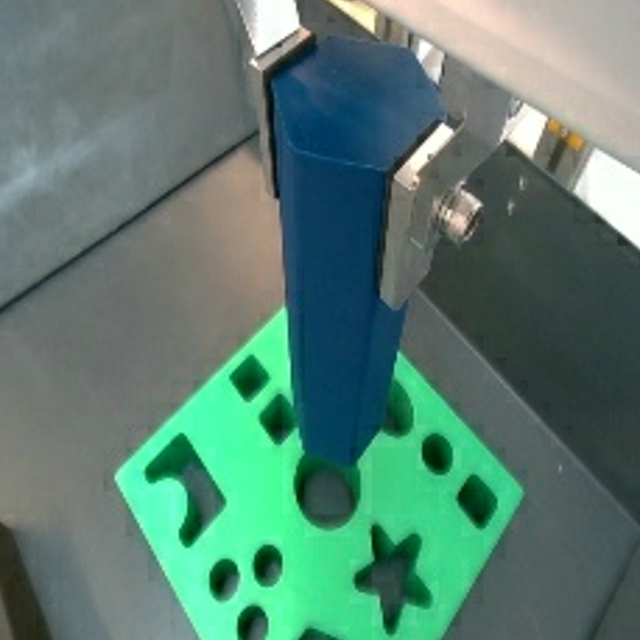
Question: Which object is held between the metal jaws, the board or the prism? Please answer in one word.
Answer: Prism.

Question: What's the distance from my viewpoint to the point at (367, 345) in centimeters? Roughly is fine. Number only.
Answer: 16

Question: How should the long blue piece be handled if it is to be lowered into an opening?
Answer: Keep it upright with a firm grip on opposite sides and lower it slowly.

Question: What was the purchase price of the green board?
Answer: The photo cannot show that.

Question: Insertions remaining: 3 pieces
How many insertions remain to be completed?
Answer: 3 pieces.

